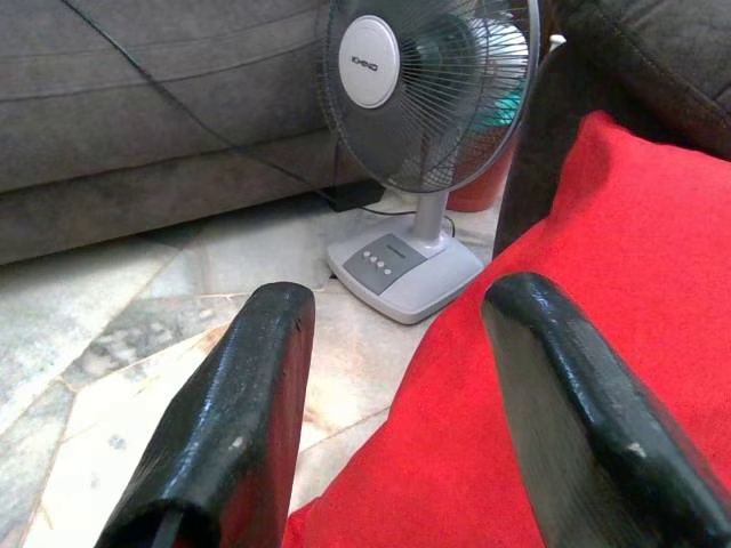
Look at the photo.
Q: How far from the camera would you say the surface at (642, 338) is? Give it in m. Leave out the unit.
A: 0.283
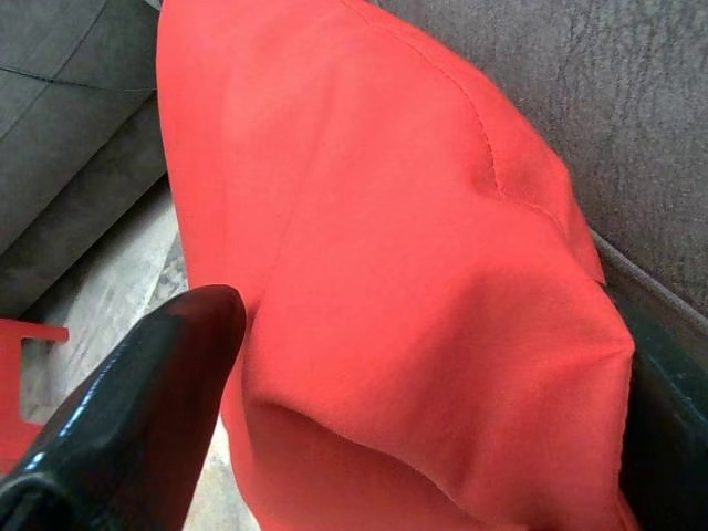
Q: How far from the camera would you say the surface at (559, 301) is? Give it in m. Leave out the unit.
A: 0.065
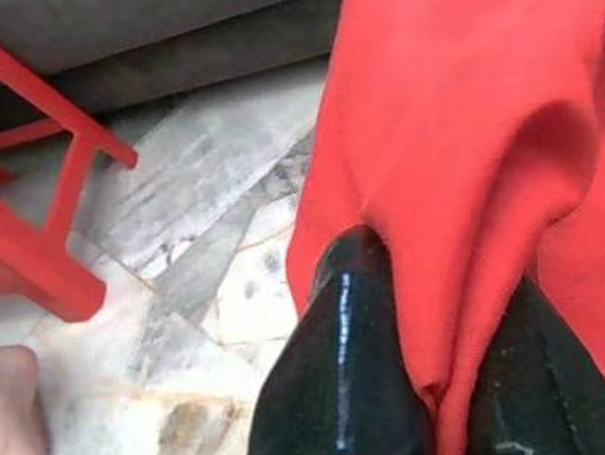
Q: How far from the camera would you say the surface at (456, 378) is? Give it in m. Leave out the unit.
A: 0.062
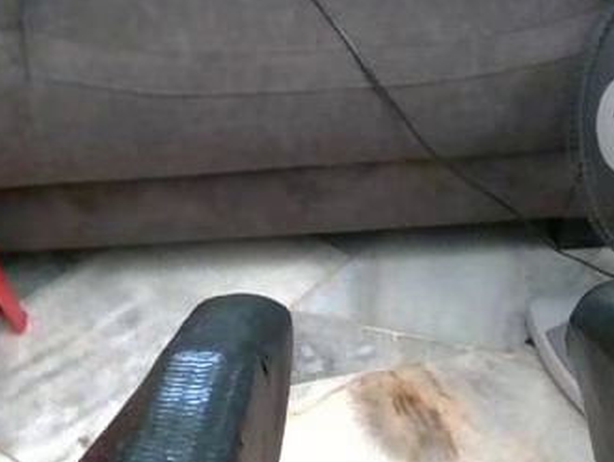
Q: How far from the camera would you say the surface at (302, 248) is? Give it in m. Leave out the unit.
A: 1.102
